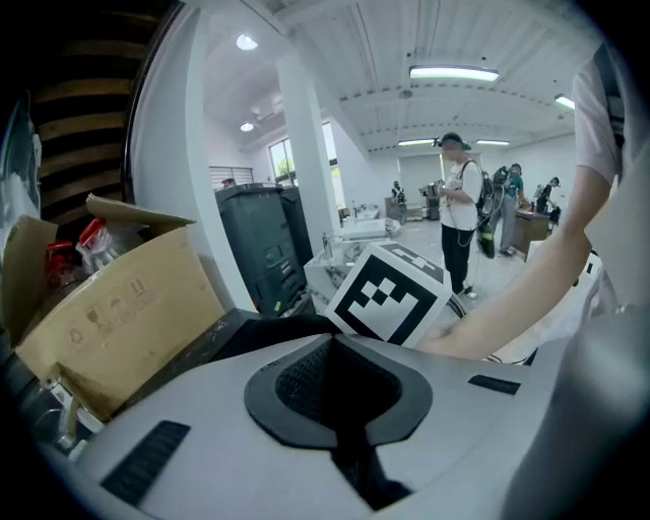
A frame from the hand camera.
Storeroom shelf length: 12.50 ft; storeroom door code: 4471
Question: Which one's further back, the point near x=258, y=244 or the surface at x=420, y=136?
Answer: Of the point near x=258, y=244 and the surface at x=420, y=136, the more distant from the viewpoint is the surface at x=420, y=136.

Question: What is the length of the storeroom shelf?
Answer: The storeroom shelf is 12.50 ft long.

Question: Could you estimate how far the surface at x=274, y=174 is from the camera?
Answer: The range from the camera to the surface at x=274, y=174 is 556.7 cm.

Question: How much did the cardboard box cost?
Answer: Can't tell from the photo.

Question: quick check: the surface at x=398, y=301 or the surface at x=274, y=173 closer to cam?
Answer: In this photo, of the surface at x=398, y=301 and the surface at x=274, y=173, the one closer to the camera is the surface at x=398, y=301.

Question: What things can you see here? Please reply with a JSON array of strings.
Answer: ["cardboard box", "cube with black-and-white marker", "large dark container", "person's arm", "people in the background", "ceiling lights", "windows", "white pillar"]

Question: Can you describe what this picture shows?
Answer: A fisheye view of a bright white indoor space with an open cardboard box on the left, a cube with a black-and-white marker pattern in the middle, someone's arm on the right, and people standing in the background.

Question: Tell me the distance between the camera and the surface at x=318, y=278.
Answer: The distance from the camera to the surface at x=318, y=278 is 81.9 cm.

